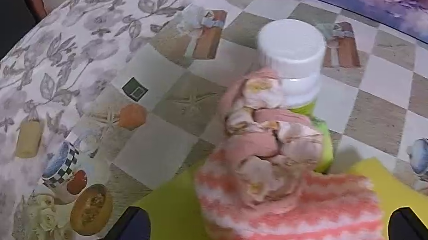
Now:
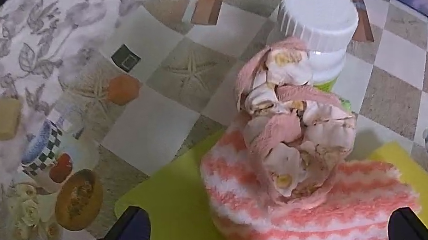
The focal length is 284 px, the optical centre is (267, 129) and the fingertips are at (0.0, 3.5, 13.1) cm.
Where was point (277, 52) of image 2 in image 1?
[252, 80]
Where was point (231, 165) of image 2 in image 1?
[217, 177]
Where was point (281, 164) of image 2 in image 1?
[254, 174]
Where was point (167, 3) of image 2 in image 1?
[171, 40]
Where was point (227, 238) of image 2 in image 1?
out of view
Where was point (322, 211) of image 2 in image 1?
[291, 215]
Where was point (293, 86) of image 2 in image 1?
[268, 109]
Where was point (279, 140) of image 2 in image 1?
[251, 153]
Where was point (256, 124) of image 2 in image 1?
[233, 141]
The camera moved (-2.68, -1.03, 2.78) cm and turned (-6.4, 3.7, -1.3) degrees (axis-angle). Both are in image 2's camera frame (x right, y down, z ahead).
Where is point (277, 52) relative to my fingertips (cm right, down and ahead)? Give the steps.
Match in image 1: (252, 80)
Lens distortion: small
Without the rotation = (252, 80) rotated by (6.4, -3.7, 1.3) degrees = (234, 46)
Disparity in x = 234 - 277 = -43 px
Pixels from centre = 234 - 267 = -33 px
Depth = (focal length * move right - pixels from centre * move ahead) / disparity = (284 * (-2.68) - (-33) * 2.78) / (-43) = (-761.12 - (-91.74)) / (-43) = -669.38 / (-43) = 15.6 cm
Right of the camera = (x - centre x) * depth / focal length = (277 - 267) * 15.6 / 284 = 0.5 cm
Down from the camera = (y - centre y) * depth / focal length = (52 - 129) * 15.6 / 284 = -4.2 cm
From the fingertips = (right, down, depth) - fingertips = (0.5, -4.2, 15.6) - (0.0, 3.5, 13.1) = (0.5, -7.7, 2.5) cm
Between the fingers? no
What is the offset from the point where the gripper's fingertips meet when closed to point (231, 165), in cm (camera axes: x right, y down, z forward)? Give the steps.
Match in image 1: (217, 177)
Lens distortion: small
Without the rotation = (217, 177) rotated by (6.4, -3.7, 1.3) degrees = (198, 144)
Disparity in x = 198 - 231 = -33 px
Pixels from centre = 198 - 267 = -69 px
Depth = (focal length * move right - pixels from centre * move ahead) / disparity = (284 * (-2.68) - (-69) * 2.78) / (-33) = (-761.12 - (-191.82)) / (-33) = -569.3 / (-33) = 17.3 cm
Right of the camera = (x - centre x) * depth / focal length = (231 - 267) * 17.3 / 284 = -2.2 cm
Down from the camera = (y - centre y) * depth / focal length = (165 - 129) * 17.3 / 284 = 2.2 cm
From the fingertips = (right, down, depth) - fingertips = (-2.2, 2.2, 17.3) - (0.0, 3.5, 13.1) = (-2.2, -1.3, 4.2) cm
Between the fingers? no
